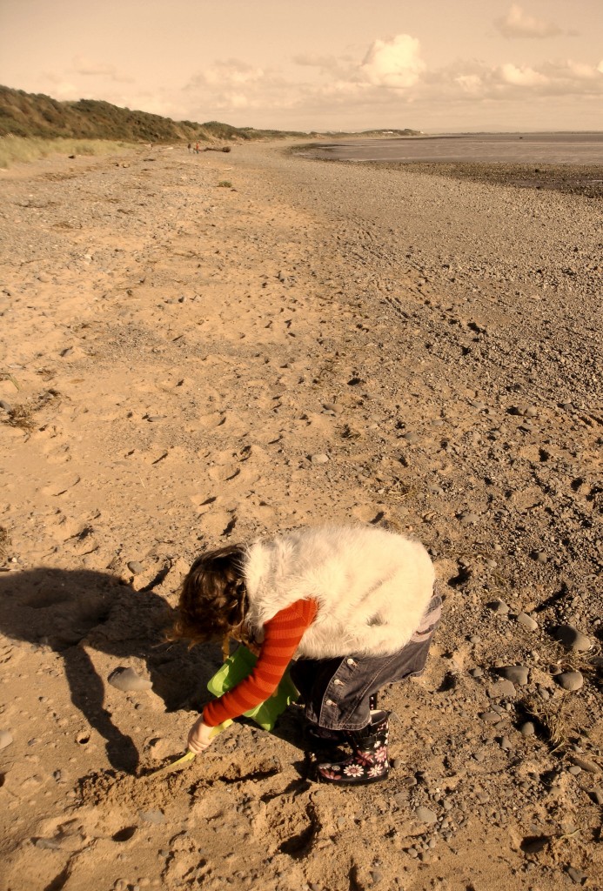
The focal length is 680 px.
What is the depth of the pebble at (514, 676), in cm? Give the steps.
Opposite edges: (496, 670), (529, 673)
Actual size ≈ 13.0 cm
Apparent size = √((529 - 496)² + (673 - 670)²) = 33 px
Depth = focal length · actual size / apparent size = 680 · 13.0 / 33 = 267.9 cm
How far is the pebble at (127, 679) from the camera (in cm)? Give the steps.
Opposite edges: (117, 667), (149, 690)
Actual size ≈ 14.9 cm
Apparent size = √((149 - 117)² + (690 - 667)²) = 39 px
Depth = focal length · actual size / apparent size = 680 · 14.9 / 39 = 259.8 cm
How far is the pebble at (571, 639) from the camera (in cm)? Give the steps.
Opposite edges: (557, 628), (589, 649)
Actual size ≈ 16.3 cm
Apparent size = √((589 - 557)² + (649 - 628)²) = 38 px
Depth = focal length · actual size / apparent size = 680 · 16.3 / 38 = 291.7 cm
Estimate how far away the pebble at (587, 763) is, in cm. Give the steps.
Opposite edges: (571, 759), (602, 772)
Actual size ≈ 11.6 cm
Apparent size = √((602 - 571)² + (772 - 759)²) = 34 px
Depth = focal length · actual size / apparent size = 680 · 11.6 / 34 = 232.0 cm
